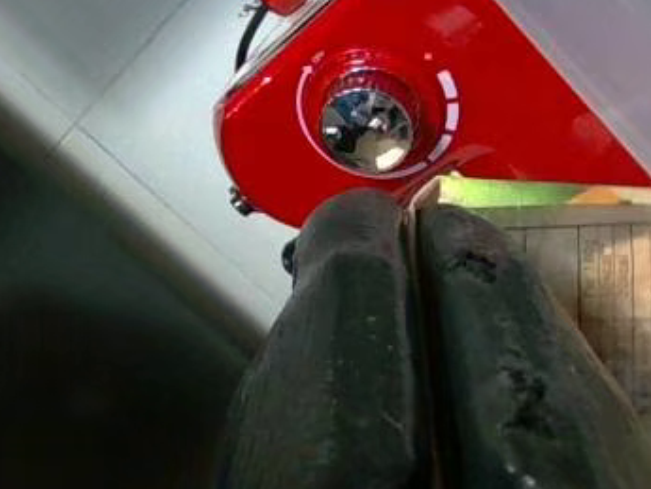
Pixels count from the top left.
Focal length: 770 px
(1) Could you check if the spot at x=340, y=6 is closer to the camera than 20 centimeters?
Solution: no
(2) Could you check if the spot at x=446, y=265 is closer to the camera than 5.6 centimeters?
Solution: no
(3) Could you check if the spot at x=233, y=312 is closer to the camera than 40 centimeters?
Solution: no
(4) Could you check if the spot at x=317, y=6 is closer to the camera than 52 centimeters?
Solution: yes
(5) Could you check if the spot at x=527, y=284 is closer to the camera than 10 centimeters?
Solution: yes
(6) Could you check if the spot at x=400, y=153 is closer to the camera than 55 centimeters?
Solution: yes
